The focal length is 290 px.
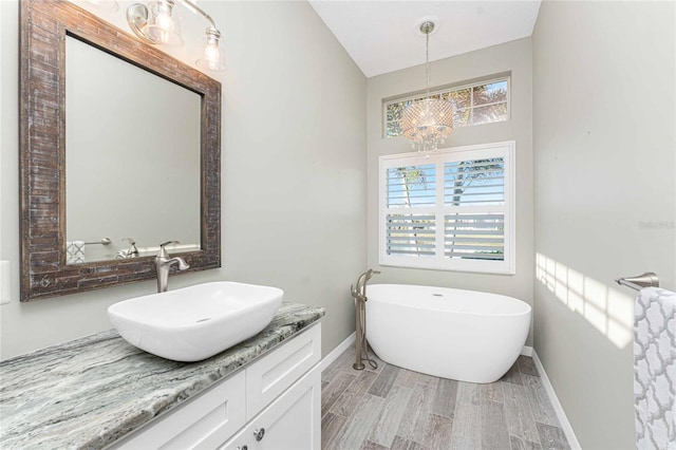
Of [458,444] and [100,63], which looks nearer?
[100,63]

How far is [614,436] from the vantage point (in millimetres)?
1147

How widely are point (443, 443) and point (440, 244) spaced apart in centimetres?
179

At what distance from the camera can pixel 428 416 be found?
1.85 meters

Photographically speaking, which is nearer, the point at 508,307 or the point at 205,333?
the point at 205,333

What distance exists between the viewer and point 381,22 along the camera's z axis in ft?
8.06

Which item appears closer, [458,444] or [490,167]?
[458,444]

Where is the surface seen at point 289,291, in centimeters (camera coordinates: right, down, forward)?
(-34, 46, 203)

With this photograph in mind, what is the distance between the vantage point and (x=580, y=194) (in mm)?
1532

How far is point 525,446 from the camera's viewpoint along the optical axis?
1600 millimetres

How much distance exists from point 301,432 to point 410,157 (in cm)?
269

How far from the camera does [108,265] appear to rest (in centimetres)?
106

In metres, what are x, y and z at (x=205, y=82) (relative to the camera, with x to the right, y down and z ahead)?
(-0.65, -0.70, 1.42)

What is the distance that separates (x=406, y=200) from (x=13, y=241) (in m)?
2.94

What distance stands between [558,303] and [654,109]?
55.3 inches

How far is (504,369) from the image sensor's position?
7.13 feet

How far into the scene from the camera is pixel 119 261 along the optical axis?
3.60 feet

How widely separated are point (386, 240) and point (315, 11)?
2261 millimetres

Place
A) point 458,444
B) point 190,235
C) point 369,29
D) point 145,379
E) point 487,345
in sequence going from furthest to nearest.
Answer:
point 369,29 → point 487,345 → point 458,444 → point 190,235 → point 145,379

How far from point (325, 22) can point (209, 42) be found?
5.27 ft

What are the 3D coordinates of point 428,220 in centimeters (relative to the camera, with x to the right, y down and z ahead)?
(96, -5, 308)

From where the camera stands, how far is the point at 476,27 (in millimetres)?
2529

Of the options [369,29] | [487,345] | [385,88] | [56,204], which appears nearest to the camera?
[56,204]
